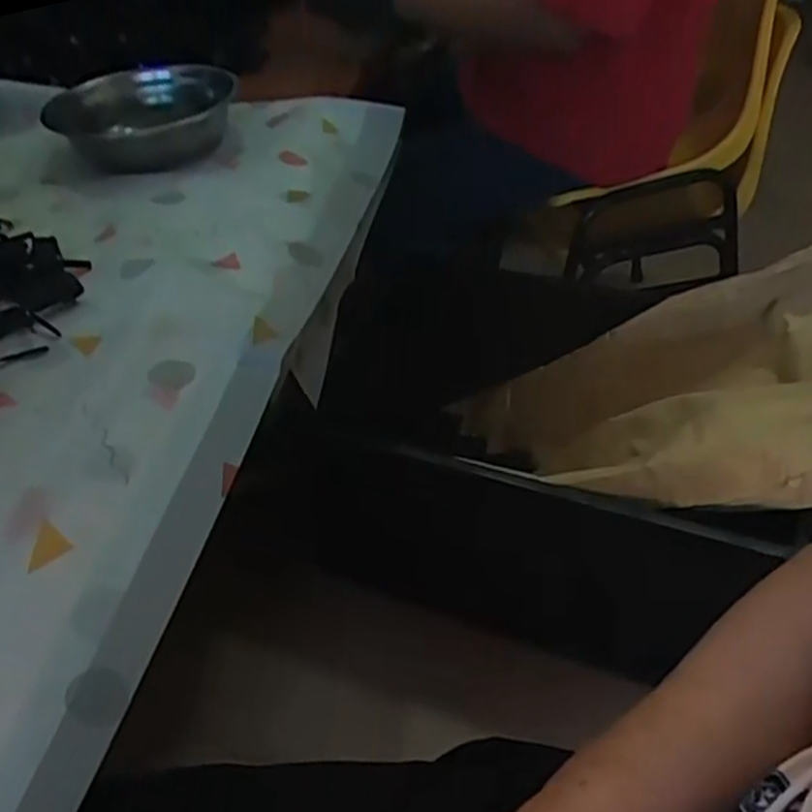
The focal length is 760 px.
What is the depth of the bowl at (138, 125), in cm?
87.0
